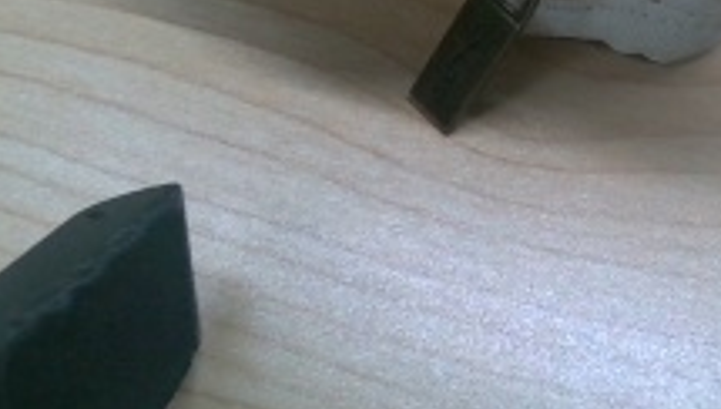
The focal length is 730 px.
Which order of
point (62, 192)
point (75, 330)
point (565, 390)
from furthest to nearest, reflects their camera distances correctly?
point (62, 192) → point (565, 390) → point (75, 330)

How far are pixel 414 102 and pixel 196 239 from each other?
0.126 ft

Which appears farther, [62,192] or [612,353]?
[62,192]

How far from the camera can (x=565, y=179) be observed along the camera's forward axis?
106 mm

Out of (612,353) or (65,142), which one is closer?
(612,353)

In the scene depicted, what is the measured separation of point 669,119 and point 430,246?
4.2 cm

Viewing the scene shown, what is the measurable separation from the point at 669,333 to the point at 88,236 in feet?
0.238

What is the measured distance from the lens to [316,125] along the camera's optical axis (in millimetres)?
116

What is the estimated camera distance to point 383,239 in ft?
0.350

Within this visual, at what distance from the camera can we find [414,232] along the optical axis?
4.18 inches

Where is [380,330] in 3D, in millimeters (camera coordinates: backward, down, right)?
(-101, 17, 3)

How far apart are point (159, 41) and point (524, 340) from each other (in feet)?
0.254

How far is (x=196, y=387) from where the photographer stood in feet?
0.335

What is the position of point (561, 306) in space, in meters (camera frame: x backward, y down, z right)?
(-0.099, 0.014, 0.028)

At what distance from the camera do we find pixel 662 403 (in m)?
0.092

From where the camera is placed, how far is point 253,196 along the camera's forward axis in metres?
0.112

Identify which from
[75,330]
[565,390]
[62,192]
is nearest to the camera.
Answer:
[75,330]

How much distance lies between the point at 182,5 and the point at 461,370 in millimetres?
78

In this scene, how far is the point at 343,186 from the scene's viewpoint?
0.111 metres

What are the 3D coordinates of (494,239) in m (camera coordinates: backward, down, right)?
(-0.104, 0.005, 0.020)

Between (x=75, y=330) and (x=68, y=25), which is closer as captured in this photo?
(x=75, y=330)

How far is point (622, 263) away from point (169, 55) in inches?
3.14

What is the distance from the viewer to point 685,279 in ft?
0.320
